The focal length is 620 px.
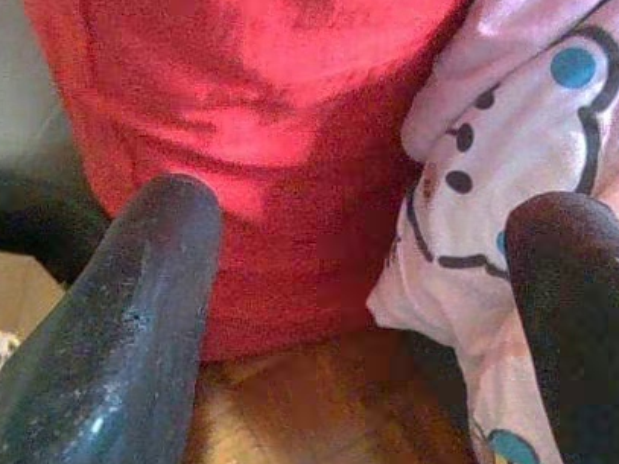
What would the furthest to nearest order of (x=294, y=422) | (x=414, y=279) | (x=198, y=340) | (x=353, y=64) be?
(x=294, y=422) → (x=414, y=279) → (x=353, y=64) → (x=198, y=340)

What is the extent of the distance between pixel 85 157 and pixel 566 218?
1.437 ft

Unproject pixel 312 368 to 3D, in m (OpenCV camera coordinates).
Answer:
(0.004, 0.170, 0.783)

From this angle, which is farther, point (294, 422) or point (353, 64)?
point (294, 422)

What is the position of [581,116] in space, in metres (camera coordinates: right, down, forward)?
(0.176, -0.075, 0.390)

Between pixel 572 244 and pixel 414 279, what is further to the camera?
pixel 414 279

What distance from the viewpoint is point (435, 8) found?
383mm

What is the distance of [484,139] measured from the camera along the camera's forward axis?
1.432ft

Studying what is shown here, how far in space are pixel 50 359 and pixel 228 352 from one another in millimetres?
692

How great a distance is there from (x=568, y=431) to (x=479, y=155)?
0.38 meters

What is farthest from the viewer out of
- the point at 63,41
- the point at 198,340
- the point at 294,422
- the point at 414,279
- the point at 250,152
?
the point at 294,422

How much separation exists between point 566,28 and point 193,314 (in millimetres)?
383

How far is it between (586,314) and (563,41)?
363 millimetres

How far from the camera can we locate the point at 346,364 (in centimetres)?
78.8

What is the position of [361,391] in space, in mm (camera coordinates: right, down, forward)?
(64, 196, 774)

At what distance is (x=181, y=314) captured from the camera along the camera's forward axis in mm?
77

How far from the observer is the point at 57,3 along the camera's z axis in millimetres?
292

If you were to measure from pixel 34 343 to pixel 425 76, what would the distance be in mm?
460

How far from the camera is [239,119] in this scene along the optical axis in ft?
1.30

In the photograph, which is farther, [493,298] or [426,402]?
[426,402]

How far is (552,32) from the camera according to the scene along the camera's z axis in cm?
39.0

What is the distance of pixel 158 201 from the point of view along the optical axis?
0.09 m

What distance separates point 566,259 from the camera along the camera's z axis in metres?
0.08
